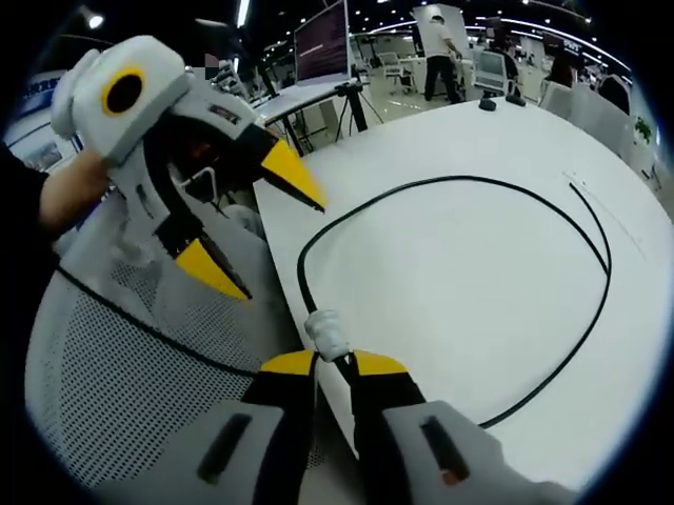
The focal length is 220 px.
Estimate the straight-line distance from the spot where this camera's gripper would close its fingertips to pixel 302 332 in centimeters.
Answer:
11.3

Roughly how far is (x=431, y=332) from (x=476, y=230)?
0.149 metres

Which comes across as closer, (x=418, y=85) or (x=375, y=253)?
(x=375, y=253)

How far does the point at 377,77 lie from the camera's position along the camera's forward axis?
4.109m

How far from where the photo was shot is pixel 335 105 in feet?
5.381

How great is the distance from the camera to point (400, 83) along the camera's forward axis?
3601 millimetres

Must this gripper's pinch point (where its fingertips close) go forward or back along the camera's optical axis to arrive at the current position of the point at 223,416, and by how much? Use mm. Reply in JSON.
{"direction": "back", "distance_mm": 77}

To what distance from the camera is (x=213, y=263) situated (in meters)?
0.107

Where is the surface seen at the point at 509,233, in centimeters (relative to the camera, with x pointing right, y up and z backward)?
(22.5, 2.9, -22.6)

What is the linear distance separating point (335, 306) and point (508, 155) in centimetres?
45.3

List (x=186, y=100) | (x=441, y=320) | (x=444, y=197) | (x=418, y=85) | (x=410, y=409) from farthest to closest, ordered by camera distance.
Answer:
(x=418, y=85) → (x=444, y=197) → (x=441, y=320) → (x=186, y=100) → (x=410, y=409)

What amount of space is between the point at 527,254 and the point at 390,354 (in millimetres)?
208

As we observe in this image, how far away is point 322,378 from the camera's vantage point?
0.191 meters

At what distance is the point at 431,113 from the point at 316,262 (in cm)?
60.3

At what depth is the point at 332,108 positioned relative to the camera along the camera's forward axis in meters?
1.703

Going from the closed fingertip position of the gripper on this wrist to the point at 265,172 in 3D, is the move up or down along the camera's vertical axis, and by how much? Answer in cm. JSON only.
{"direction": "up", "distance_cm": 10.9}

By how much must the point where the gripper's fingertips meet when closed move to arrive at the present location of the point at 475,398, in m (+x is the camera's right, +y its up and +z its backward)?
(0.117, -0.064, -0.011)

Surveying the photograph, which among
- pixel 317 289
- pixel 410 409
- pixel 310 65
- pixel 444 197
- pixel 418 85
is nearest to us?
pixel 410 409

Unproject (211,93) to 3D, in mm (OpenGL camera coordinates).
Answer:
(-80, 102, -95)

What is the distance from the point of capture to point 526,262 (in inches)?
7.70

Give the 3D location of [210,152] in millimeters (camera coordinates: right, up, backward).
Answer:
(-79, 64, -111)

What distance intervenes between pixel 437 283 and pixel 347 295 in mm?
101

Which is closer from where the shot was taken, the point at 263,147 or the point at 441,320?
the point at 263,147

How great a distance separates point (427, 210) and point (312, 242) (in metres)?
0.167

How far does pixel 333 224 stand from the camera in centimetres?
32.0

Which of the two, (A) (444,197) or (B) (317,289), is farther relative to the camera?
(A) (444,197)

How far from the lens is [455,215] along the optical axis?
271 mm
